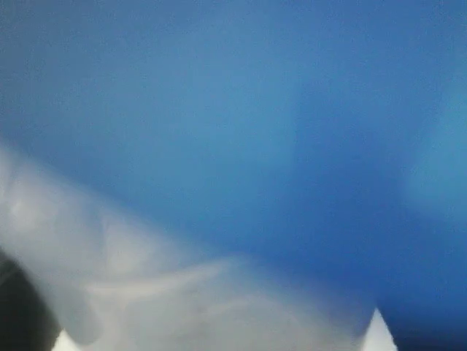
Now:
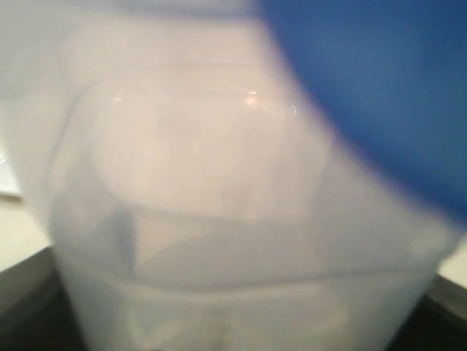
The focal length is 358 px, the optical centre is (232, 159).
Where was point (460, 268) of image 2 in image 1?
out of view
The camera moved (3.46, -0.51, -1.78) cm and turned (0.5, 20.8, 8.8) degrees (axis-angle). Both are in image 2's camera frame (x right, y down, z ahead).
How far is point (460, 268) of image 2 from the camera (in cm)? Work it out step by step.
Match in image 1: out of view, so can't triangulate
Depth by eye ≈ 20.0 cm
